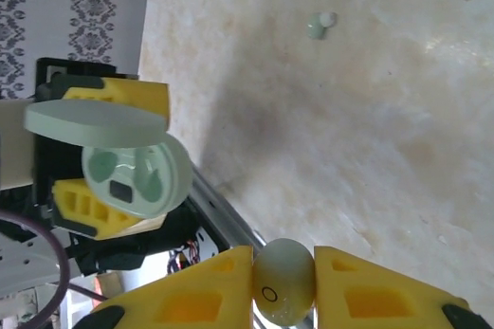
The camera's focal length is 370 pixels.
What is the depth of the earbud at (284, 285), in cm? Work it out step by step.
Real size ≈ 2.0 cm
Edge pixels: (284, 238), (284, 326)
Size in pixels = 326 - 238 = 88 px
Distance = focal length × real size / size in pixels = 370 × 2.0 / 88 = 8.4 cm
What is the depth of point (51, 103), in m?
0.153
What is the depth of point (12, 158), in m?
0.211
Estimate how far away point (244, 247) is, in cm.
8.9
